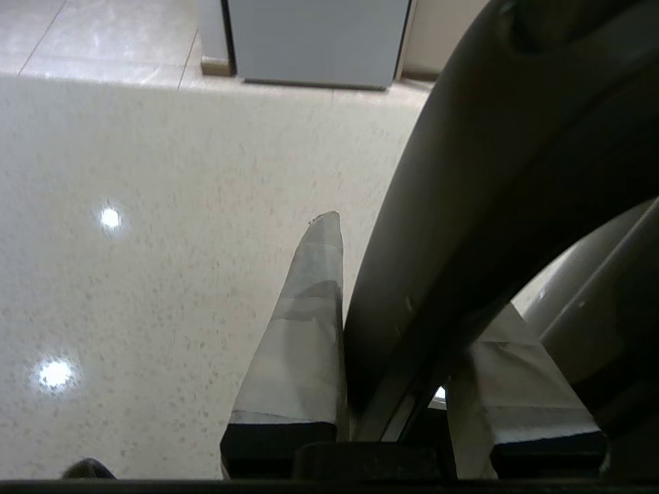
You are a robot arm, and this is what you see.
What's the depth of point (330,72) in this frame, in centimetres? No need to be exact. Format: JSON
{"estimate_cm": 165}
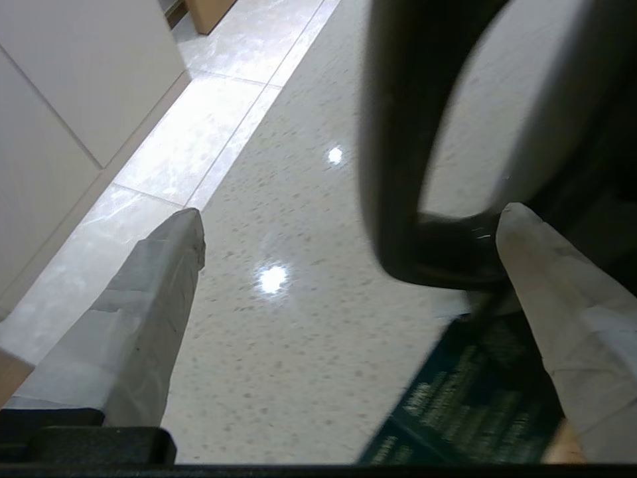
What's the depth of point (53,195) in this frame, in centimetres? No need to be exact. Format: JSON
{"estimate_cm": 127}
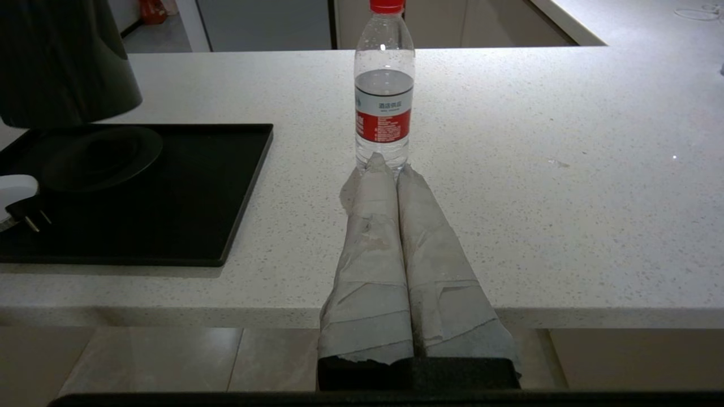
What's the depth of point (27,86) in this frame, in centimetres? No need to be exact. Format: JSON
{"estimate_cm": 35}
